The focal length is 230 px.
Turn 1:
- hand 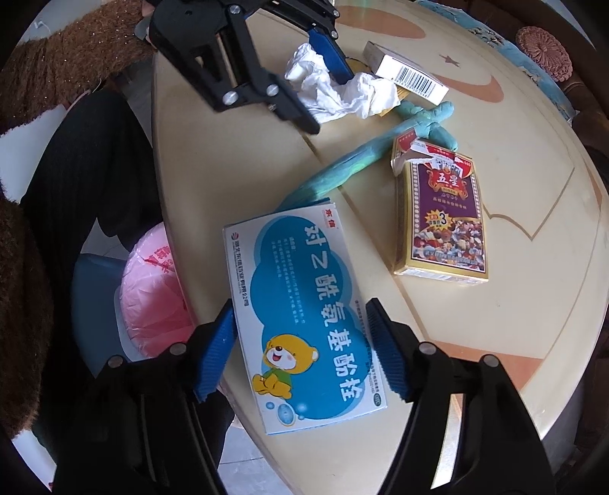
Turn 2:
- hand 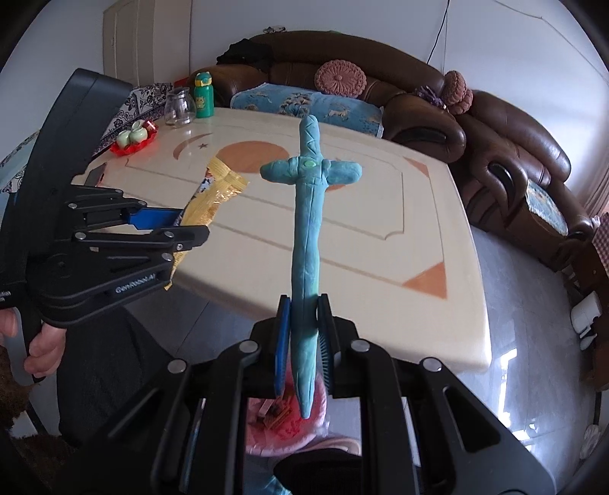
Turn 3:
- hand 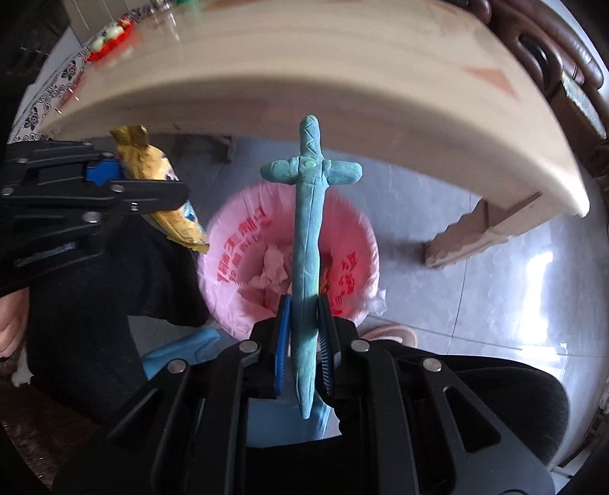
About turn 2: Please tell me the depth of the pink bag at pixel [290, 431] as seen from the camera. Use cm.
42.7cm

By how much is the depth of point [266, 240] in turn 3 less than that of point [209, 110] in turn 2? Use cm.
33.2cm

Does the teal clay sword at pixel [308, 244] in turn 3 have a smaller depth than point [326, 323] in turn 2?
No

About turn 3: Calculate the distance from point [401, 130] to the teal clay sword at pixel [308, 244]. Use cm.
14.5cm

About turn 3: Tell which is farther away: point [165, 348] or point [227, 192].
Point [227, 192]

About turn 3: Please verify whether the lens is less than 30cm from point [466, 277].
No

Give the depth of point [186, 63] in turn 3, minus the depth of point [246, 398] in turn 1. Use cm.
7.8cm

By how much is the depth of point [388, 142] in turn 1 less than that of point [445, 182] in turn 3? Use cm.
10.1cm

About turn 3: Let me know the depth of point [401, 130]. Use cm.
18.2cm

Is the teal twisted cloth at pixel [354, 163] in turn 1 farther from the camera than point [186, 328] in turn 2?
No

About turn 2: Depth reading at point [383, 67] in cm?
126.3cm

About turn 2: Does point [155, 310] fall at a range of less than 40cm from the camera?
No

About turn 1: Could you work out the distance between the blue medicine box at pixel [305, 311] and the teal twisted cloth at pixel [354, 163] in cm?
9.5cm

